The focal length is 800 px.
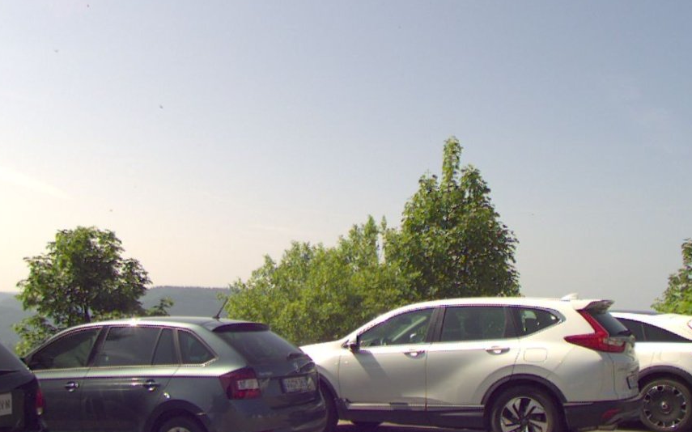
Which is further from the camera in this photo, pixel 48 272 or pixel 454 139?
pixel 48 272

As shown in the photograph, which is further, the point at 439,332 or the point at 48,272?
the point at 48,272

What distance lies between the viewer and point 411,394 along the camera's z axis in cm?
905

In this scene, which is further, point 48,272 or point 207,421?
point 48,272

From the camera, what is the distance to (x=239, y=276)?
15977 millimetres

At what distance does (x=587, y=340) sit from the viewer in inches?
330

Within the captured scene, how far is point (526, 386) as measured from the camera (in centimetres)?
842

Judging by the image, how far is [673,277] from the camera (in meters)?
24.3

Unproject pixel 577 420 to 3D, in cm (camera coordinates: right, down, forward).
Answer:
(233, 199, 819)

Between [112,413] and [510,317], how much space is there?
4.33 m

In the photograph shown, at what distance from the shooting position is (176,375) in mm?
6888

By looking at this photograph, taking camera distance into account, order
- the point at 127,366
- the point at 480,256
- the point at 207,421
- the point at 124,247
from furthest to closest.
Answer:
the point at 124,247 > the point at 480,256 > the point at 127,366 > the point at 207,421

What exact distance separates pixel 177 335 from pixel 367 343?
2.87 meters

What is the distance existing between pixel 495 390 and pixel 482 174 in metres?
9.98

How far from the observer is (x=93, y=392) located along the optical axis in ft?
23.8

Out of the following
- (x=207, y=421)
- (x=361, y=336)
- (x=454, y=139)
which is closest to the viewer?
(x=207, y=421)

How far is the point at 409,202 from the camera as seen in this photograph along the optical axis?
1783 cm

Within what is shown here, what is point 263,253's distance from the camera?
17993 mm

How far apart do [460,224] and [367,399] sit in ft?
25.3

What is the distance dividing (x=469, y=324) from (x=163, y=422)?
430 cm

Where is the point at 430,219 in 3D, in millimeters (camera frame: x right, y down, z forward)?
(1734, 101, 17059)

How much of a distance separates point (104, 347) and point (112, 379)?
0.38 meters

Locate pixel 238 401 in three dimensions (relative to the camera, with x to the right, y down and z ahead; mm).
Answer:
(-909, 1503, 6608)
